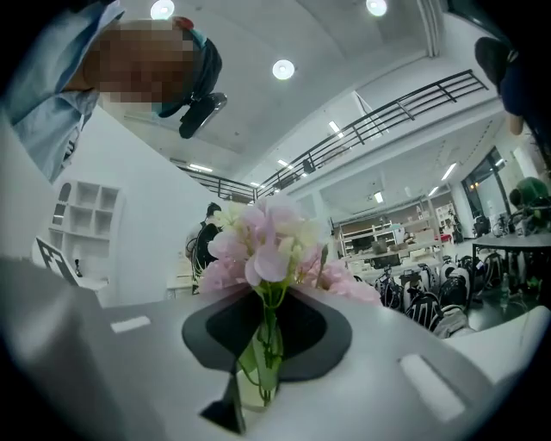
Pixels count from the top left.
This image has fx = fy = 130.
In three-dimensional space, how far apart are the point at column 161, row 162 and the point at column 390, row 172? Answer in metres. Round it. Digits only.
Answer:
4.6
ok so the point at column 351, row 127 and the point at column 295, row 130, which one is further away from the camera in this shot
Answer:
point at column 295, row 130
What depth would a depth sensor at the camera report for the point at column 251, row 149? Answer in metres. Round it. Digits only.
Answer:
5.4
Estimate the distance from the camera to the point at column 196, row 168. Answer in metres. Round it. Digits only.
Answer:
6.2
